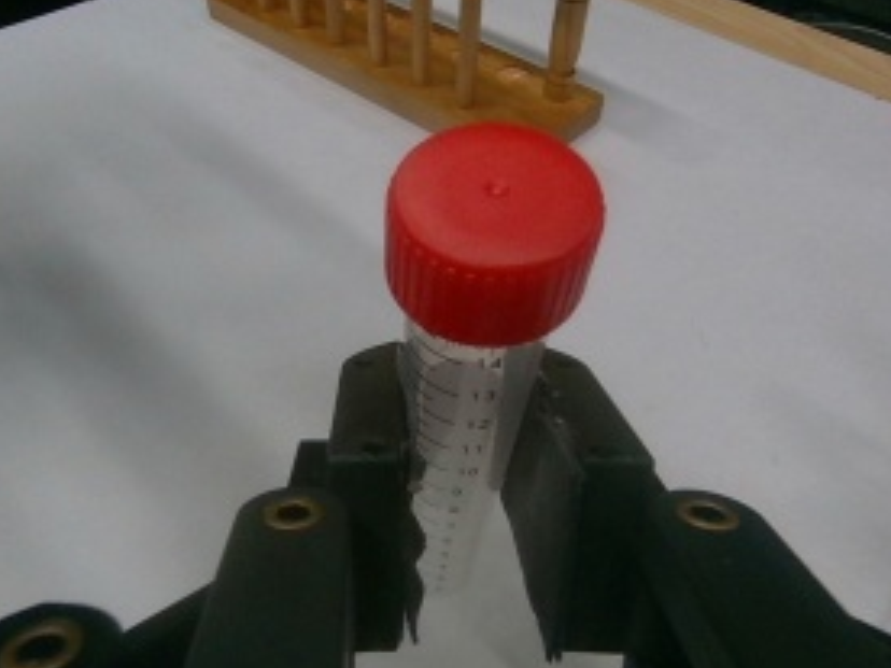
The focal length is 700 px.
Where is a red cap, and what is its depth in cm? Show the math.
Location: (498, 198)
Edge pixels: (495, 124), (495, 343)
Size in the image = 343 - 124 = 219 px
True size ~ 2.1 cm
Distance = focal length * true size / size in the image = 700 * 2.1 / 219 = 6.7 cm
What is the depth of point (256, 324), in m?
0.274
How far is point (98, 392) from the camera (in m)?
0.253
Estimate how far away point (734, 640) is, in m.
0.054
